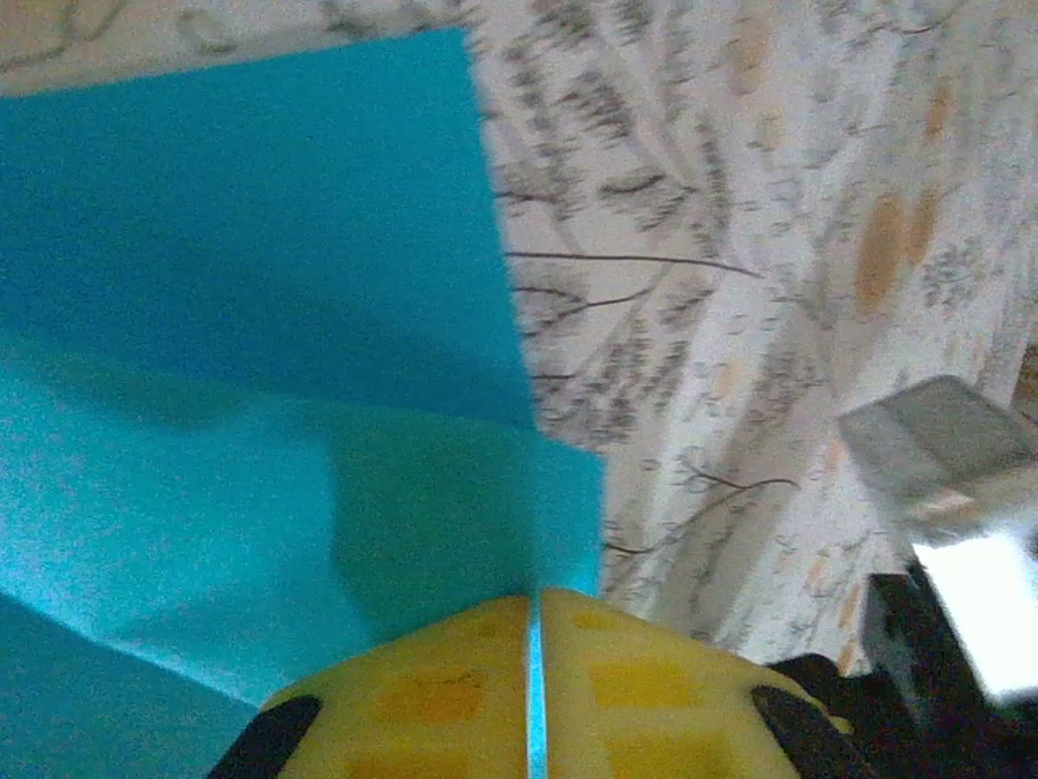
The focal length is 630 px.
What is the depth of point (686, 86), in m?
0.11
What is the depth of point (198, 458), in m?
0.06
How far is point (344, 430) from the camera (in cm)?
6.6
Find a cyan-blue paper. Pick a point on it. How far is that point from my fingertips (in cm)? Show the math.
Where the fingertips would meet: at (536, 621), depth ≈ 9.4 cm
Cyan-blue paper: at (250, 252), depth ≈ 6.1 cm
Forward = object depth - fingertip depth = 6.1 - 9.4 = -3.3 cm
Right of the fingertips ≈ -2.8 cm
Down from the fingertips ≈ -4.8 cm
Total distance = sqrt(forward^2 + right^2 + down^2) = sqrt((-3.3)^2 + (-2.8)^2 + (-4.8)^2) = 6.5 cm
